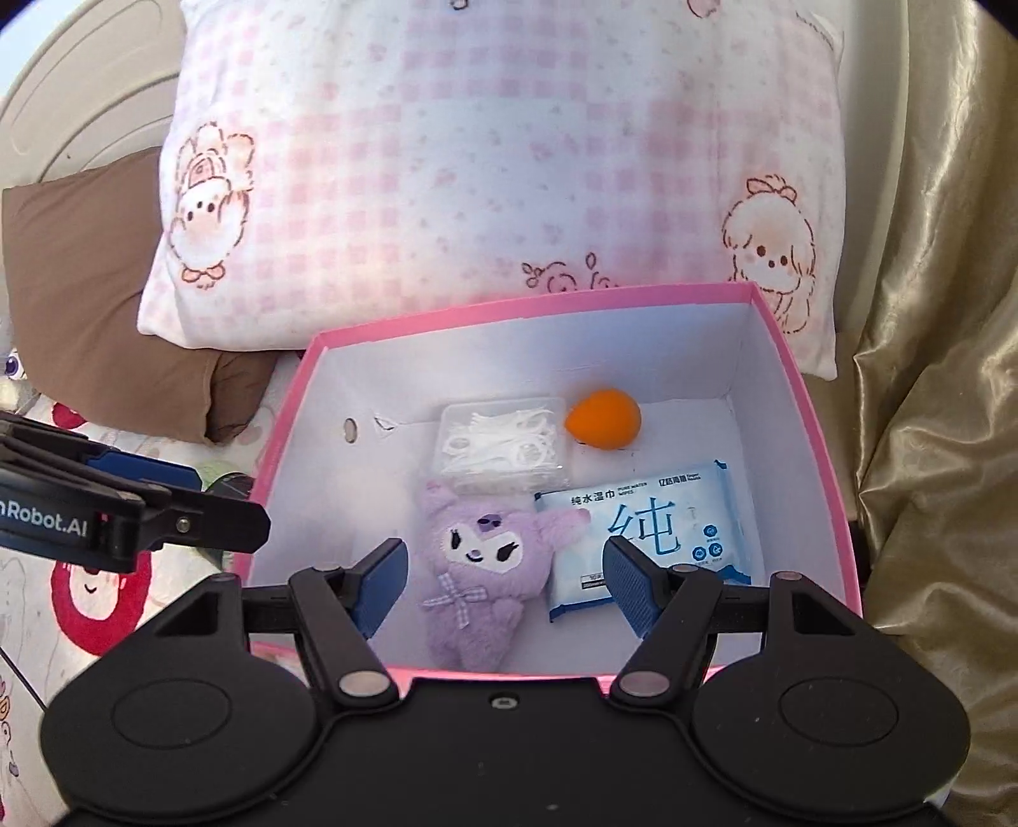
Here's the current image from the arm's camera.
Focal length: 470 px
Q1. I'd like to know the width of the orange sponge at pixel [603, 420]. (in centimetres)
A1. 4.6 cm.

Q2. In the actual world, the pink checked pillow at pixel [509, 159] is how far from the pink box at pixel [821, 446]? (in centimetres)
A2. 28.1 cm.

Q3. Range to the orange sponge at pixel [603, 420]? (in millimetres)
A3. 292 mm.

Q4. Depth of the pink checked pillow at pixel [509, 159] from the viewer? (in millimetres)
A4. 305 mm.

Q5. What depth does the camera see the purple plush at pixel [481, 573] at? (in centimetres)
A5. 25.2 cm.

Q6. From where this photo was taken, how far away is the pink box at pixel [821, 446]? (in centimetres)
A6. 17.4 cm.

